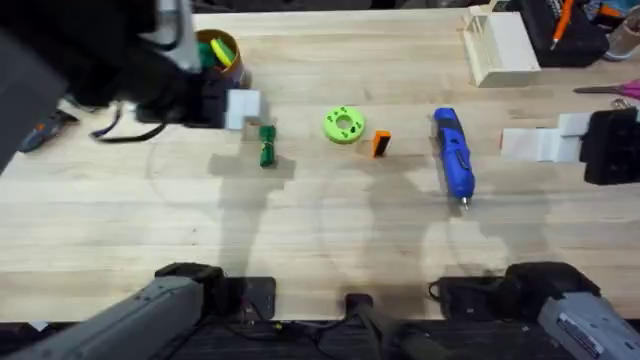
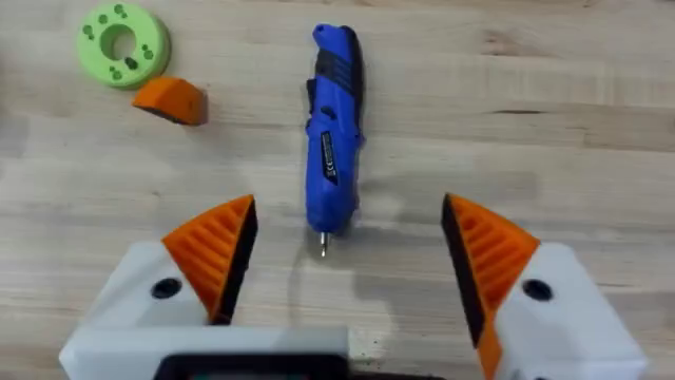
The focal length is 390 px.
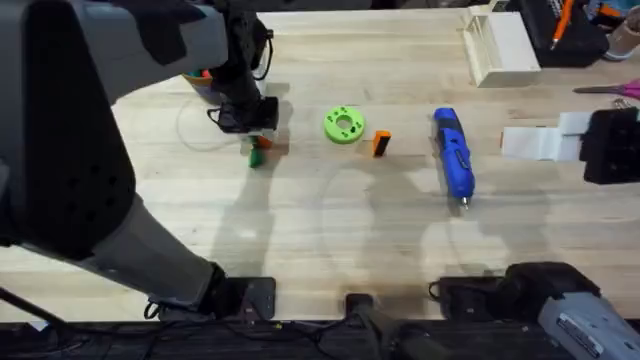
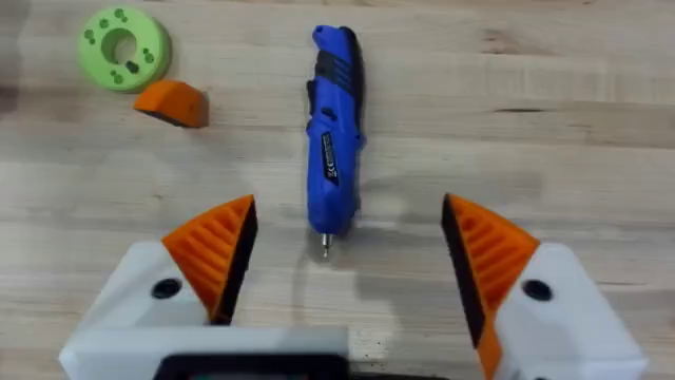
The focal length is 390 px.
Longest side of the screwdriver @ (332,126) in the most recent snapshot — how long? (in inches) 7.9 inches.
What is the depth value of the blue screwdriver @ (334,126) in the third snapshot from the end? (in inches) 14.3 inches.
